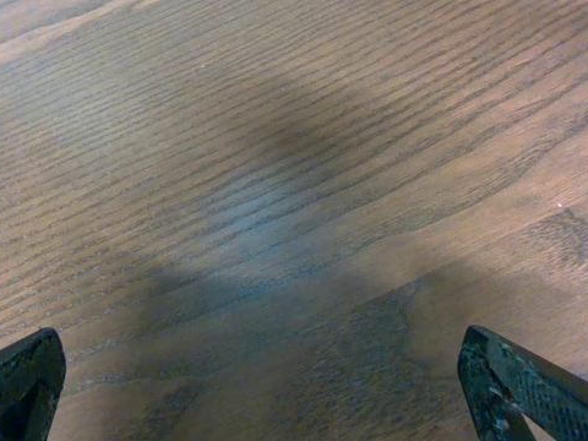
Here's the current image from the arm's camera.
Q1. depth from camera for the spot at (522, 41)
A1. approx. 6.8 in

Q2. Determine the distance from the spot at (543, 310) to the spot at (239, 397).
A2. approx. 3.8 in

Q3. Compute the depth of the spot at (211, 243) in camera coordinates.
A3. approx. 5.6 in

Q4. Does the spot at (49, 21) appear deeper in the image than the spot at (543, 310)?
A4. yes

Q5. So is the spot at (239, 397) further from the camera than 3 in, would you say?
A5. yes

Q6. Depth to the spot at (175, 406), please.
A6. approx. 4.7 in

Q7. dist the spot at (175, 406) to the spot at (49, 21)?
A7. approx. 8.1 in

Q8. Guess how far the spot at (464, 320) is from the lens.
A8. approx. 5.0 in

